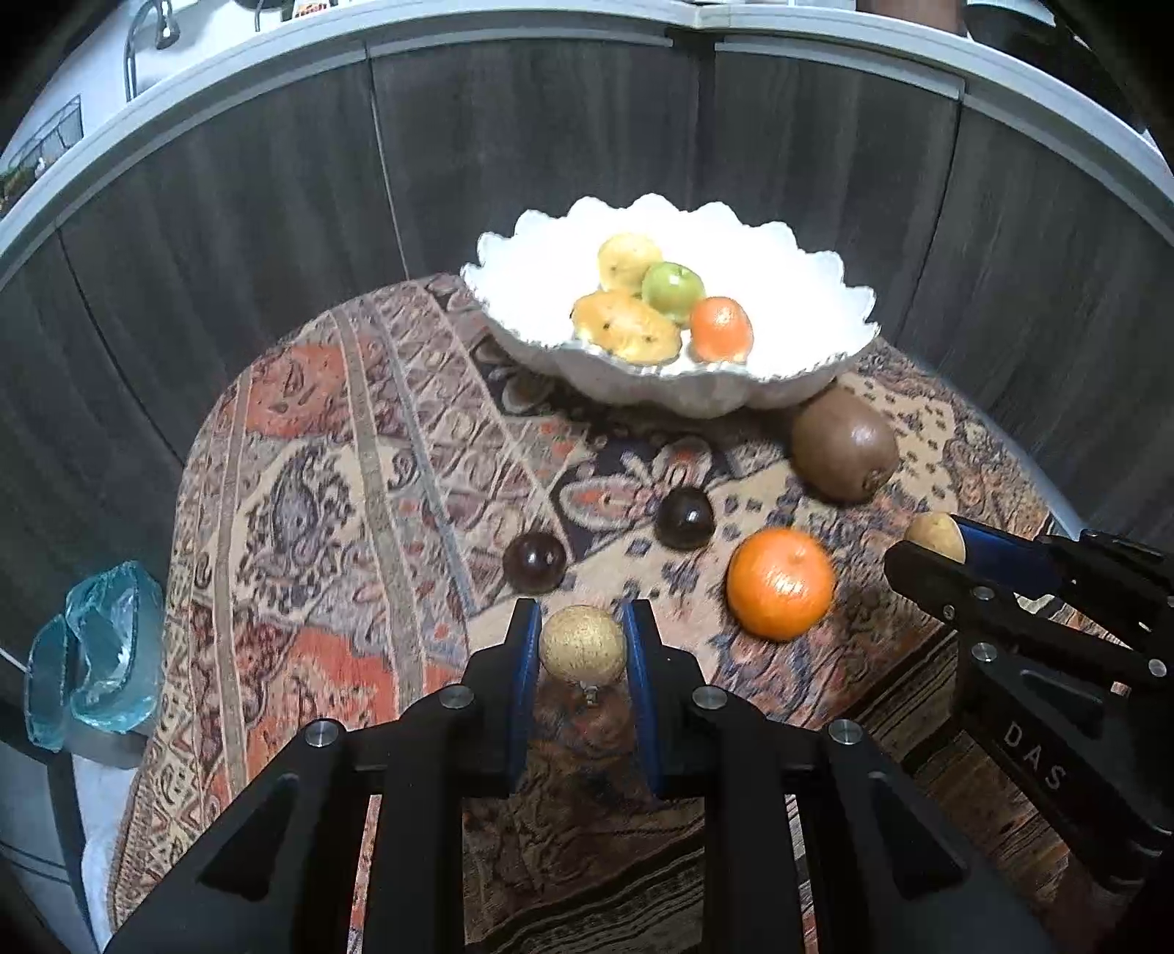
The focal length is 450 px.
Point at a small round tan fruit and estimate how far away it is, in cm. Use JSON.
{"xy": [582, 646], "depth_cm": 10.3}
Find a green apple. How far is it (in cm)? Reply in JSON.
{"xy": [673, 285], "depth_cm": 28.5}
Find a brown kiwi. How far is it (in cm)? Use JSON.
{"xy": [843, 444], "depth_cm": 19.4}
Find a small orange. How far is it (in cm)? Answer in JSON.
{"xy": [720, 329], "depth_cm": 25.7}
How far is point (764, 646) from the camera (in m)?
0.17
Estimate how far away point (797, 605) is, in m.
0.15
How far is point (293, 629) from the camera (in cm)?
17.5
